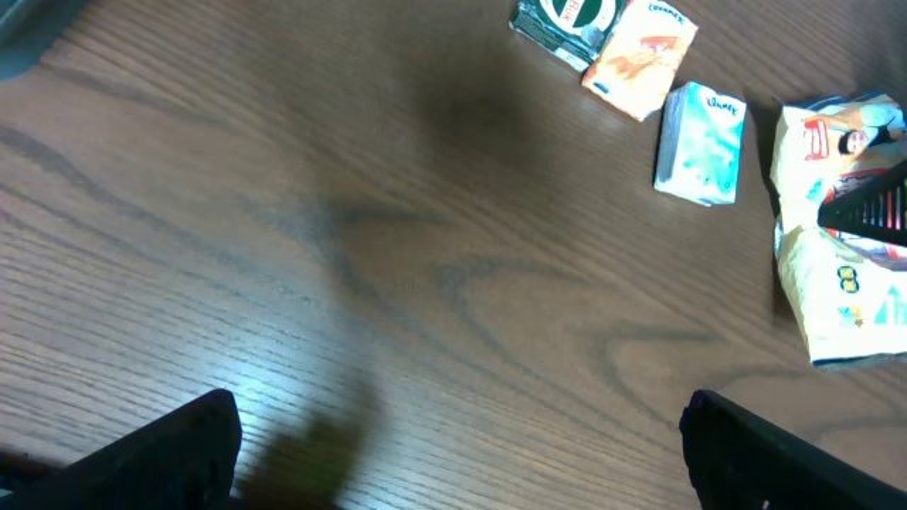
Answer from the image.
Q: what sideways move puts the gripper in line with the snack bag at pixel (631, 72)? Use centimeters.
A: Estimate: 11.5 cm to the right.
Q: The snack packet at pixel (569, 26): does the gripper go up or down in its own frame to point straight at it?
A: Shift up.
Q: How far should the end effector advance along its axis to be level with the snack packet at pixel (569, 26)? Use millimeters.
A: Around 254 mm forward.
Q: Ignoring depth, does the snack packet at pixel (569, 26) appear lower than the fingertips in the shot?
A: No.
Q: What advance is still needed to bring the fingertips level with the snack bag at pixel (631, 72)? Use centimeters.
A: Roughly 25.3 cm ahead of the tips.
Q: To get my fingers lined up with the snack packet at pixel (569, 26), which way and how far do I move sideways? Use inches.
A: Approximately 2.8 in to the right.
